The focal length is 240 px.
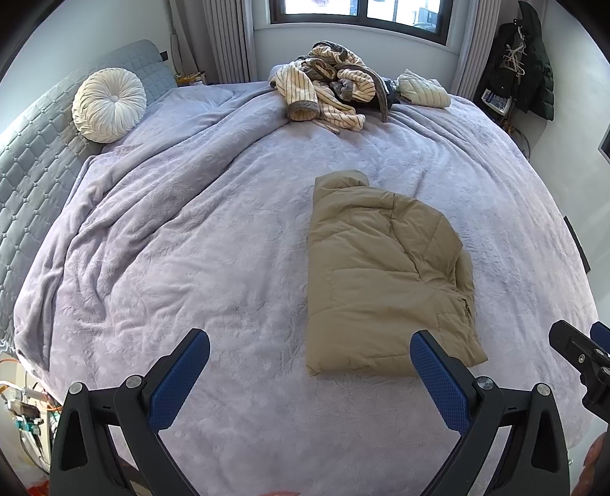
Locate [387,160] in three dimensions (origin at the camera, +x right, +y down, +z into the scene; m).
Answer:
(0.240, -0.261, 0.651)

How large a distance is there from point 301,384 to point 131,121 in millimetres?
1127

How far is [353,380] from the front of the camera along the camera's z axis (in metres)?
0.336

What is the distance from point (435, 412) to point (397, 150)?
2.335 ft

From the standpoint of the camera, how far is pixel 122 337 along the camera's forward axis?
37.1 centimetres

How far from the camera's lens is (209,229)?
0.533 m

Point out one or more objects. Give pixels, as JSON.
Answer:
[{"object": "round white cushion", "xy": [109, 106]}, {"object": "grey headboard", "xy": [30, 151]}]

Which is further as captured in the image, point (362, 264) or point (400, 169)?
point (400, 169)

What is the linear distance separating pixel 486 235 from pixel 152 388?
2.258 ft

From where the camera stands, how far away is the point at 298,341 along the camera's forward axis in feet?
1.241

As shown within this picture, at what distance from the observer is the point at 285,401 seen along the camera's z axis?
319 mm

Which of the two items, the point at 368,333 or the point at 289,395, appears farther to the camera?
the point at 289,395

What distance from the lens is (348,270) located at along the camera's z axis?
33.9cm

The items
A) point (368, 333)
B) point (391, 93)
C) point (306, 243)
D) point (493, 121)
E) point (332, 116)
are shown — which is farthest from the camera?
point (493, 121)

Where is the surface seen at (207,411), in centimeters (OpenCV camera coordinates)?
(-16.3, 26.4, 30.3)

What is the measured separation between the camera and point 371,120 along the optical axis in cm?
79.6

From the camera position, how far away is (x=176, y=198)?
54.9 centimetres

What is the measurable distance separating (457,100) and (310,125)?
1085 millimetres
